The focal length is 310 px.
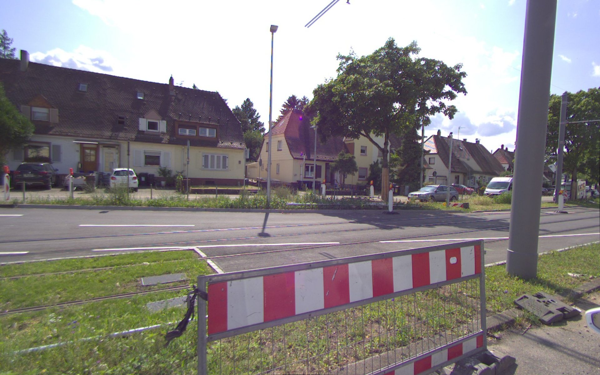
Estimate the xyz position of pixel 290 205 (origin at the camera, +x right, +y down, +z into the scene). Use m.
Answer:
(-0.59, 0.77, 15.43)

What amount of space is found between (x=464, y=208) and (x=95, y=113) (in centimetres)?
2847

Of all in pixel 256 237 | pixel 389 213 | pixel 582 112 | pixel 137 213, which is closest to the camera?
pixel 256 237

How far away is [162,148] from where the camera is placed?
1043 inches

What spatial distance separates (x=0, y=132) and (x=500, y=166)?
240 ft

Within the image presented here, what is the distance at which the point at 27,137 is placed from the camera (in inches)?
867

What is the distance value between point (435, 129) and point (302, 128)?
29231 millimetres

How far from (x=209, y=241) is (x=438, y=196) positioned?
20.7 meters

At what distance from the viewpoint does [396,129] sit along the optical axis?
23.4 meters

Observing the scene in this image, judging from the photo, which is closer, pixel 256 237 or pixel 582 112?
pixel 256 237

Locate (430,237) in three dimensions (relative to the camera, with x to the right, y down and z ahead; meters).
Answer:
(3.78, 1.36, 9.07)

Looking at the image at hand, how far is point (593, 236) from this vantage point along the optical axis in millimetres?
10158

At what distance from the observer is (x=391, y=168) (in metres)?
36.8

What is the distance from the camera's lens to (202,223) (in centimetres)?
988

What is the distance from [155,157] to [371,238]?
2780 cm

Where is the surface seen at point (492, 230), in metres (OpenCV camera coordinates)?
(6.76, 1.37, 10.93)

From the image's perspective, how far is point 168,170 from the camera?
26594 mm

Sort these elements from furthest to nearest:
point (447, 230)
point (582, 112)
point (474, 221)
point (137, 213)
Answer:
point (582, 112)
point (474, 221)
point (137, 213)
point (447, 230)

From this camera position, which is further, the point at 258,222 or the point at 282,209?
the point at 282,209

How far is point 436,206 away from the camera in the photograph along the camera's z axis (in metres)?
18.1

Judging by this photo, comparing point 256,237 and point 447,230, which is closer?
point 256,237

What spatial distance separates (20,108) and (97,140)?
18.2 feet

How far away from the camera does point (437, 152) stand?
49306 millimetres
